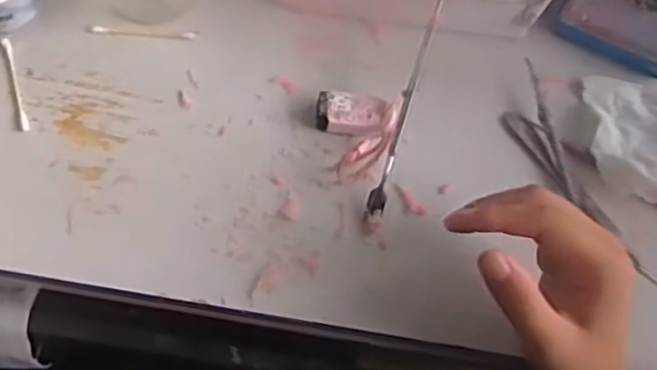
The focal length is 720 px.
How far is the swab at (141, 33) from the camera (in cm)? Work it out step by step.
Endpoints: (85, 29), (197, 37)
Real size ≈ 7.9 cm
Size in pixels = sqrt((197 - 85)^2 + (37 - 29)^2) = 112 px
Distance from the camera = focal length * real size / size in pixels = 720 * 7.9 / 112 = 50.8 cm
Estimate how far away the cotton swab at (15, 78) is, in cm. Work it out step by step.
Endpoints: (3, 36), (25, 132)
Real size ≈ 6.5 cm
Size in pixels = sqrt((25 - 3)^2 + (132 - 36)^2) = 98 px
Distance from the camera = focal length * real size / size in pixels = 720 * 6.5 / 98 = 47.8 cm
